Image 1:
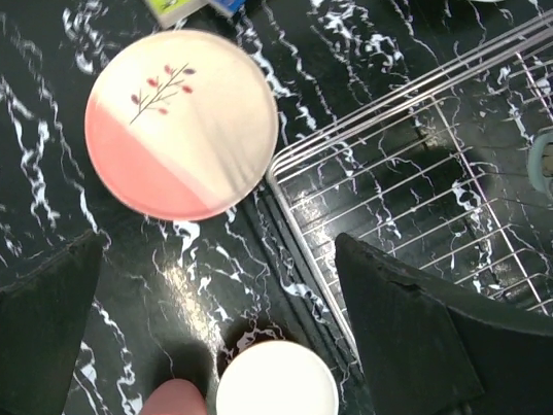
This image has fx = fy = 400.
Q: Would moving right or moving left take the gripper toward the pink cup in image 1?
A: Left.
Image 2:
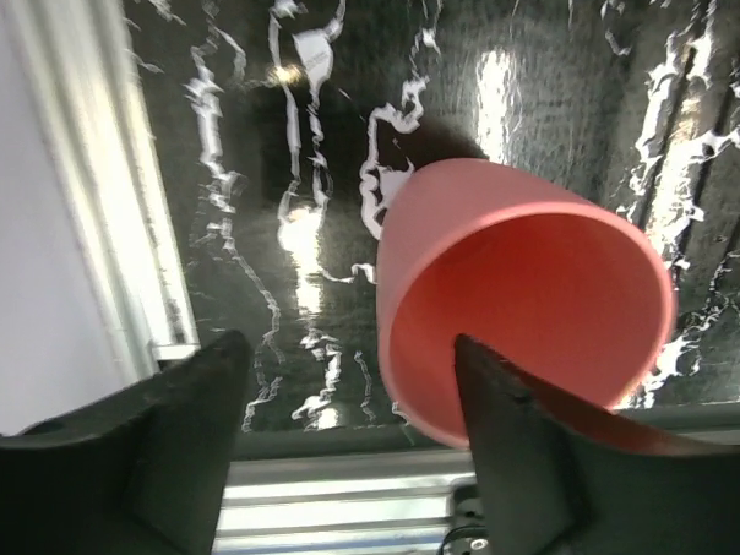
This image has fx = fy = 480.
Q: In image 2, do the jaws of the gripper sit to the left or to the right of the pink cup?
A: Left.
